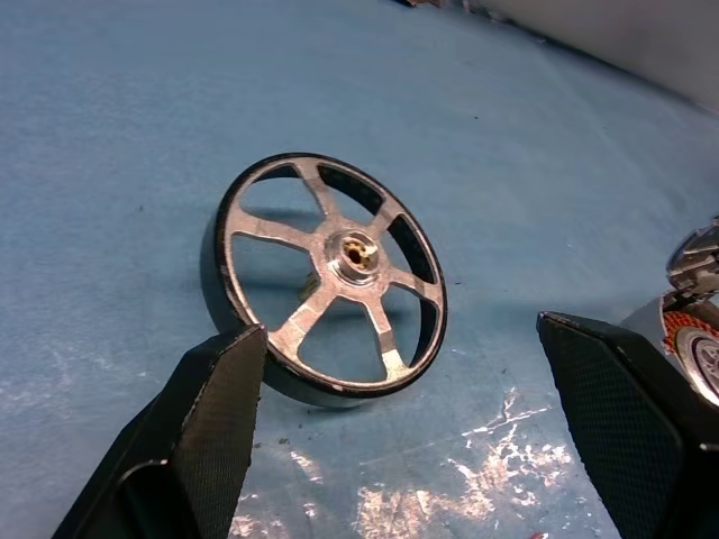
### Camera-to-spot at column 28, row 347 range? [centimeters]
11.2 centimeters

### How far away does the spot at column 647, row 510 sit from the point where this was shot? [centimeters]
6.7 centimeters

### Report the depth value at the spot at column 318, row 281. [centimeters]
13.6 centimeters

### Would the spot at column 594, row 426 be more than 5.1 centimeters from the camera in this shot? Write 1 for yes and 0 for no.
1

